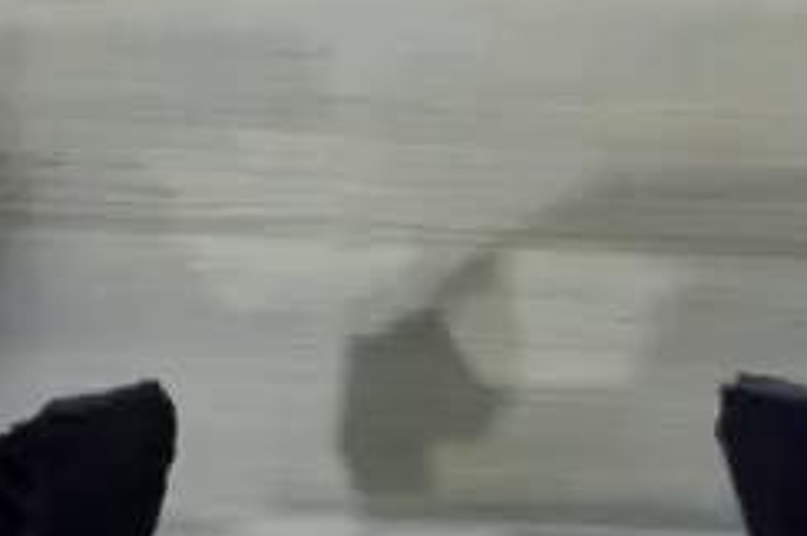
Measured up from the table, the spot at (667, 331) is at 0mm.
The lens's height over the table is 388mm.
